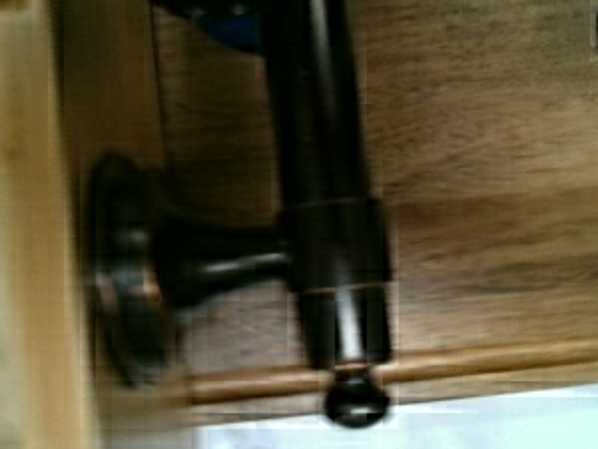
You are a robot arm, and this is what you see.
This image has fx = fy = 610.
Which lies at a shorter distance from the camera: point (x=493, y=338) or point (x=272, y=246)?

Point (x=272, y=246).

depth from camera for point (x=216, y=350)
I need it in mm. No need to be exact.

209 millimetres.

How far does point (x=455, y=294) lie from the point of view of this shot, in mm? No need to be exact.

209 millimetres.

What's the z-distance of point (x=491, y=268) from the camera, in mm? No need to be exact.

209 millimetres.

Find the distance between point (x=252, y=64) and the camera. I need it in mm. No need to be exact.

213 millimetres.

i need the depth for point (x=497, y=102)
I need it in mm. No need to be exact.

213 millimetres.

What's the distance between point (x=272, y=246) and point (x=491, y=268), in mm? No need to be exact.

104 millimetres.

